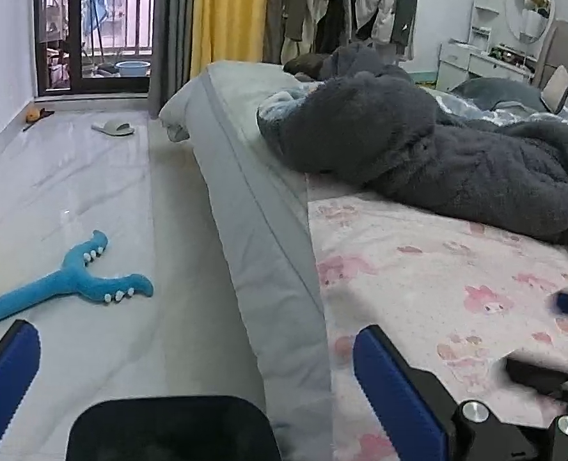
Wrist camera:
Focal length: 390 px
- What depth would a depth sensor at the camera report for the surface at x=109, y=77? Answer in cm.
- 212.7 cm
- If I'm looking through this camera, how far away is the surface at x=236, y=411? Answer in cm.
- 42.7 cm
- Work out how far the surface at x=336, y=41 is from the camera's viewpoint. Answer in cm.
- 195.4 cm
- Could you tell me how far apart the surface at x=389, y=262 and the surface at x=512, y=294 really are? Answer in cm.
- 15.9 cm
